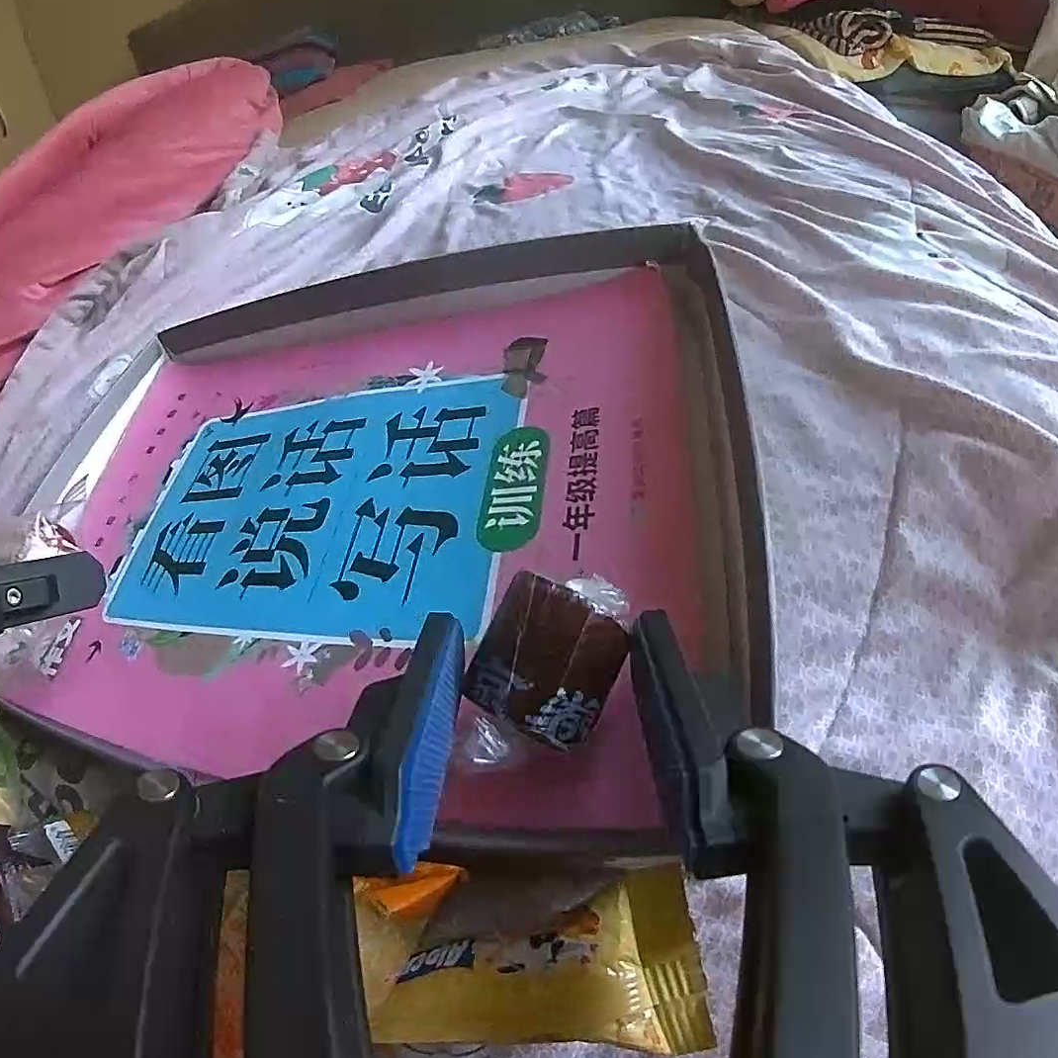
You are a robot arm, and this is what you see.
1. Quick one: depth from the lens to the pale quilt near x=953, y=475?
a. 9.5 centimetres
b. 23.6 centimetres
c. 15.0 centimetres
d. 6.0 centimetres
c
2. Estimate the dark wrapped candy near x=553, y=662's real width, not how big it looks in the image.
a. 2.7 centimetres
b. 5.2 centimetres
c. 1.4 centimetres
a
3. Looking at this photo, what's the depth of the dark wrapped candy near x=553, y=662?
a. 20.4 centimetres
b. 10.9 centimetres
b
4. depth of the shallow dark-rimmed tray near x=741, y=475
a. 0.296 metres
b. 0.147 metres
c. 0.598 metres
b
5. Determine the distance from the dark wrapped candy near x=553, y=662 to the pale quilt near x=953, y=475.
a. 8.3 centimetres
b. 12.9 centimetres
b
